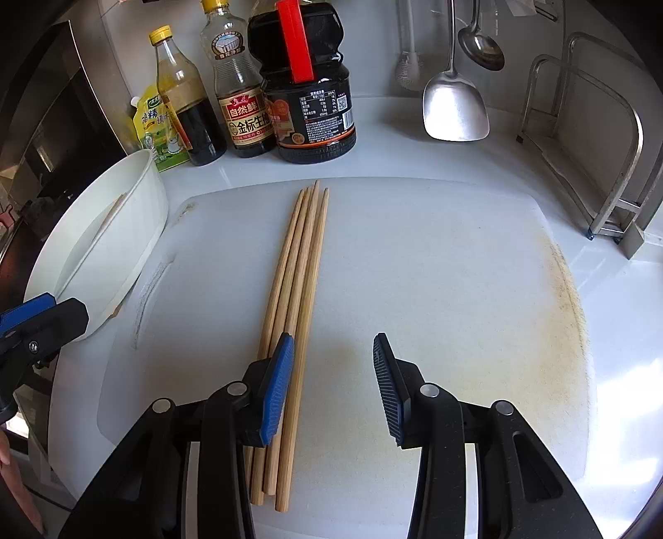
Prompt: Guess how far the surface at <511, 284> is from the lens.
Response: 14.7 cm.

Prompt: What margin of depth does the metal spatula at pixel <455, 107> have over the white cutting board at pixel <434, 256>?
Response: 6.6 cm.

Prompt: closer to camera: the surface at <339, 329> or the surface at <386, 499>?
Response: The surface at <386, 499>.

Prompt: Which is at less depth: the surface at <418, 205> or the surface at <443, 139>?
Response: The surface at <418, 205>.

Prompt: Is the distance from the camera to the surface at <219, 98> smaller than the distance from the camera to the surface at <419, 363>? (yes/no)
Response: No.

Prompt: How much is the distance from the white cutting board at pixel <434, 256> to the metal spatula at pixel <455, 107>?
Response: 22.4 cm.

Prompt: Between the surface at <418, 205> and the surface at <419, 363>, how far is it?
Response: 12.8 cm.

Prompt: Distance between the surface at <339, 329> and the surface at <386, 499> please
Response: 10.3 cm.

